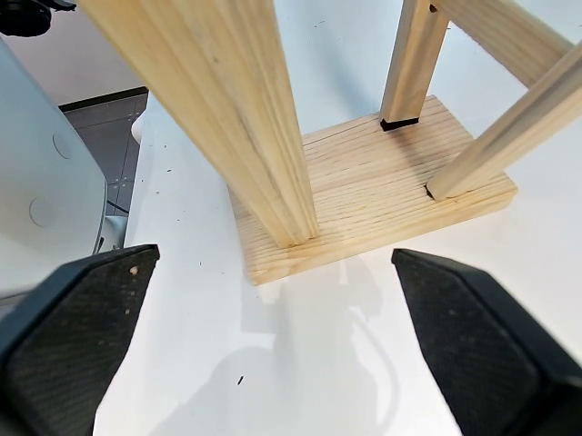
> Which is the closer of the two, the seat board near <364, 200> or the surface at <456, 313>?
the surface at <456, 313>
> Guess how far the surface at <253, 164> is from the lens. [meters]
0.124 meters
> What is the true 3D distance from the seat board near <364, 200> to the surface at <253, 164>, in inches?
5.4 inches
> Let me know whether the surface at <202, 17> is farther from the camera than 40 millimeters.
yes
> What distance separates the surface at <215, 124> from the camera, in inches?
3.9 inches
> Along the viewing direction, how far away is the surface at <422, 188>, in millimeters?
230 millimeters
